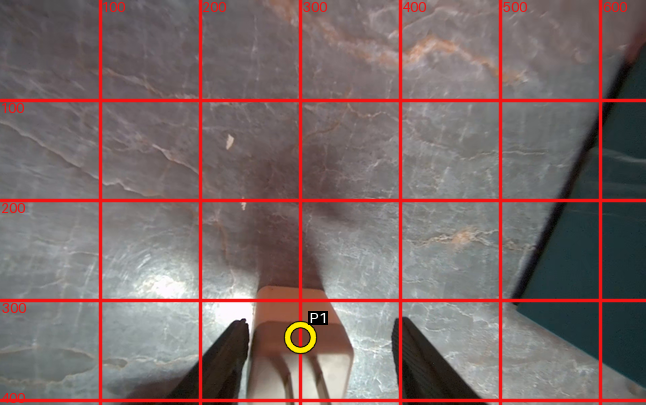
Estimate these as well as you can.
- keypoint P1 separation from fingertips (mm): 10
